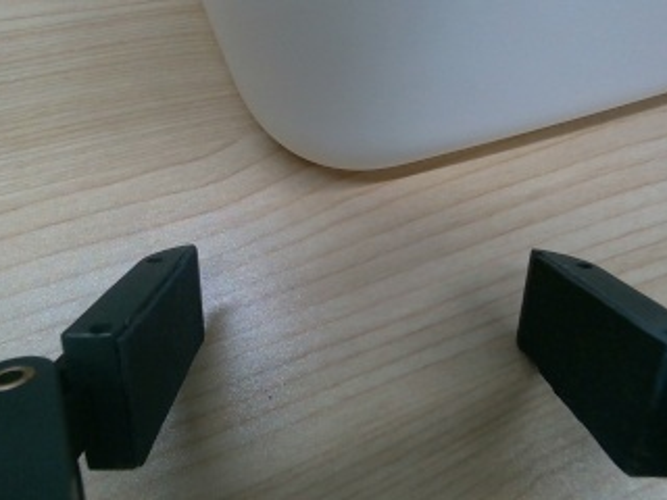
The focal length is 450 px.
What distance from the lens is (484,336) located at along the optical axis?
11.0 centimetres

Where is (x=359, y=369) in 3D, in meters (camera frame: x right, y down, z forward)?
(0.006, 0.028, 0.105)

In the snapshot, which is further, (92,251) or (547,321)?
(92,251)

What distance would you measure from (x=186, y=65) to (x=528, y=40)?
0.348ft

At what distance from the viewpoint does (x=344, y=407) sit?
101mm

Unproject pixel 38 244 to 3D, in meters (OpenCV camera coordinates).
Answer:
(-0.078, -0.001, 0.117)

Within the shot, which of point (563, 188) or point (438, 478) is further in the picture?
point (563, 188)

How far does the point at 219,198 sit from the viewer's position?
12.6cm

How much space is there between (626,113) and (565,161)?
3.1 centimetres

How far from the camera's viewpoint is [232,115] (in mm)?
141

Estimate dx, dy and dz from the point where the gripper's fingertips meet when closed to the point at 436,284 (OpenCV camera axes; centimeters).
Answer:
(2.1, 0.1, 0.3)

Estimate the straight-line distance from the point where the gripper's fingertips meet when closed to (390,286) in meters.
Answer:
0.009

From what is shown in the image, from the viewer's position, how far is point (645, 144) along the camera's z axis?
14.1 centimetres

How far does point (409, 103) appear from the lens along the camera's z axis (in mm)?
109

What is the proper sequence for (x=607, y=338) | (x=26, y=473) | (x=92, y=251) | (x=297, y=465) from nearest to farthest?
1. (x=26, y=473)
2. (x=607, y=338)
3. (x=297, y=465)
4. (x=92, y=251)

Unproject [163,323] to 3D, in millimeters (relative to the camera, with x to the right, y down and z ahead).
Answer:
(-28, 12, 74)

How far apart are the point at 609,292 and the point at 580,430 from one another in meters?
0.044

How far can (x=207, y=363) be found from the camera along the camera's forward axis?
4.10 inches

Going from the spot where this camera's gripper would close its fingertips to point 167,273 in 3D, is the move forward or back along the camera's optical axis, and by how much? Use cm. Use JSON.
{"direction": "back", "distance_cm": 3.6}

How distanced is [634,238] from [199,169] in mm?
122

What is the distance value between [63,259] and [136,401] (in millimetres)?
69

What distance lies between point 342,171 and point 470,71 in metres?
0.043

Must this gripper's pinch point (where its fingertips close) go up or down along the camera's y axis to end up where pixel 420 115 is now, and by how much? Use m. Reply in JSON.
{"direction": "up", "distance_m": 0.041}

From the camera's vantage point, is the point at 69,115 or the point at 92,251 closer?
the point at 92,251

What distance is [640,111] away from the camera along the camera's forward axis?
0.483 feet

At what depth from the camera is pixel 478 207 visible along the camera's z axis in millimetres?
128

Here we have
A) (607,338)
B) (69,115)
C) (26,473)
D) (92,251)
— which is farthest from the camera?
(69,115)
